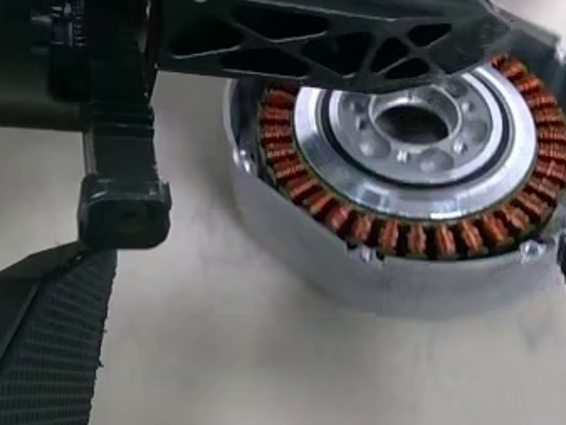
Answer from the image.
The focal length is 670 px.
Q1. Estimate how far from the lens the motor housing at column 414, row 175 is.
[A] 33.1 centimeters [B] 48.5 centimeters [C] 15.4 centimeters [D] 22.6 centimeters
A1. [C] 15.4 centimeters

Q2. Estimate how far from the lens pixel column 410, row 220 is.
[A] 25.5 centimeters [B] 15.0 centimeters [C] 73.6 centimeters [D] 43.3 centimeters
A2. [B] 15.0 centimeters

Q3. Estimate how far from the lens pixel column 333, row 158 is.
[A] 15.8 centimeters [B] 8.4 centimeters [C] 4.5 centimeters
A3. [A] 15.8 centimeters

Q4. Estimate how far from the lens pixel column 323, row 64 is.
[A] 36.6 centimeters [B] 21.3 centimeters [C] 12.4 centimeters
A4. [C] 12.4 centimeters

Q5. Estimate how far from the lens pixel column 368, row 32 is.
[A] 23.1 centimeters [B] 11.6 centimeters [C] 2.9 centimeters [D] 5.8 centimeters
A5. [B] 11.6 centimeters

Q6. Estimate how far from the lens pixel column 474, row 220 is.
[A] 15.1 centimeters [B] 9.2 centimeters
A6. [A] 15.1 centimeters

